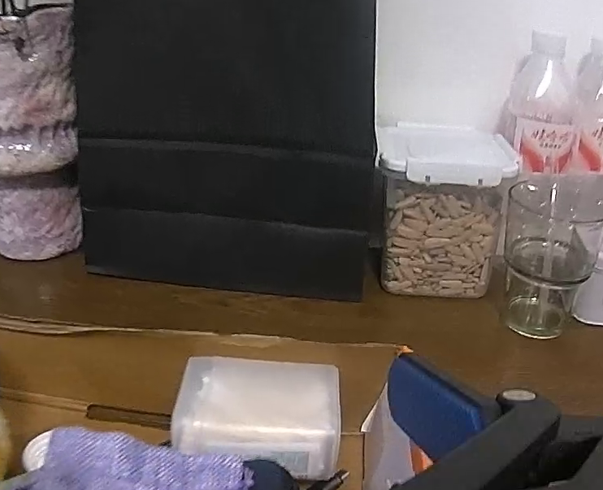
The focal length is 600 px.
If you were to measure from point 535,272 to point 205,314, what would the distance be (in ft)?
0.900

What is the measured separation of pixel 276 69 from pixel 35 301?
28.6cm

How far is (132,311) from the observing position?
492 millimetres

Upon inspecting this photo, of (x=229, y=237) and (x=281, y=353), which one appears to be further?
(x=229, y=237)

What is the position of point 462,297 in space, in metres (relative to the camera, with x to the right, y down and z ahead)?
(0.144, 0.047, 0.523)

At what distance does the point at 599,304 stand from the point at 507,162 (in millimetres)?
148

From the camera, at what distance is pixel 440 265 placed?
0.509 meters

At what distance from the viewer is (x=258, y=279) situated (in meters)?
0.521

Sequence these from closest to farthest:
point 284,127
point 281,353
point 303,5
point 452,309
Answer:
point 281,353 < point 303,5 < point 284,127 < point 452,309

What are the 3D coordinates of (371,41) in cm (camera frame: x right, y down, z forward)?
(5.4, -14.6, 42.2)

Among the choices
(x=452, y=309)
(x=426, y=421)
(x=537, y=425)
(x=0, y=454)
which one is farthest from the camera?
(x=452, y=309)

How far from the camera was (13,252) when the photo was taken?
1.810ft

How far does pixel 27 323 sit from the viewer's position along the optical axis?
34.7 centimetres

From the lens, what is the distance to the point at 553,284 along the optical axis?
0.461 m

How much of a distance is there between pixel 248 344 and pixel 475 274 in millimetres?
250

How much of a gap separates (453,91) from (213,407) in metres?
0.390

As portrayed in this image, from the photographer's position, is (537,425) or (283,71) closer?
(537,425)

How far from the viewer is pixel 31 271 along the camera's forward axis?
538mm

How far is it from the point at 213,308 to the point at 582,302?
31.7cm

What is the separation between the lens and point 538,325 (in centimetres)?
47.1

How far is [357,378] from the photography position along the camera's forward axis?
1.138 feet

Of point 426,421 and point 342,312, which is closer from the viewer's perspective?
point 426,421

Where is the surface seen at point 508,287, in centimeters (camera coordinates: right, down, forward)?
(17.5, 3.6, 48.8)
